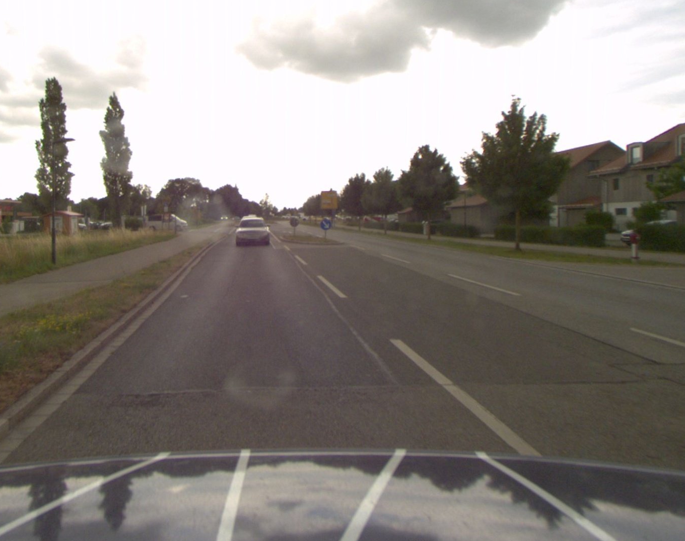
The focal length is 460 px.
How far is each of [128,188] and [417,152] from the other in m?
31.2

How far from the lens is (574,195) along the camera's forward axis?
58.4 metres

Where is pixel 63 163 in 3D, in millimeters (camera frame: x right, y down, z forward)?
(-30864, -11568, 44847)

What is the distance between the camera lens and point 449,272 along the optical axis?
1388 centimetres

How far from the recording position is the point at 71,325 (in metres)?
5.73

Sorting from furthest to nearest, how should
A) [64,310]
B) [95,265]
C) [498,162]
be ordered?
1. [498,162]
2. [95,265]
3. [64,310]

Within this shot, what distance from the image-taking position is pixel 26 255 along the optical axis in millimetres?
11940

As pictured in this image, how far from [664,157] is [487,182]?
2927cm

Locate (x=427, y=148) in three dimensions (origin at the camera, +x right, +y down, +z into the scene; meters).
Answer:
(5.87, -9.02, 35.05)

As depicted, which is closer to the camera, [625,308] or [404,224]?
[625,308]

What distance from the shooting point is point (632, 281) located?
13.4 m

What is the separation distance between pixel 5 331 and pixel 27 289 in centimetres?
503

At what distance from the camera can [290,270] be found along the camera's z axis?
14015 mm

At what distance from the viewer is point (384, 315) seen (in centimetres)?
793

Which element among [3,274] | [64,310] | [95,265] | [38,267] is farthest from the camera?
[95,265]

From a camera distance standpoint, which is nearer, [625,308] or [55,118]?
[625,308]

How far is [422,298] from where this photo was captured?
953 centimetres

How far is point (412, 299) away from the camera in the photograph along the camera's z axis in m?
9.45

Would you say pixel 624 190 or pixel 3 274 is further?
pixel 624 190

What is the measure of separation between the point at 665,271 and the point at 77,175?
51095mm

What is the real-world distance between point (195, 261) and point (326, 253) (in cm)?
593

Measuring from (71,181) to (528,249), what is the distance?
149ft

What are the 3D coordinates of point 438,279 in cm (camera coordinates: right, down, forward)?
(221, 18, 1220)
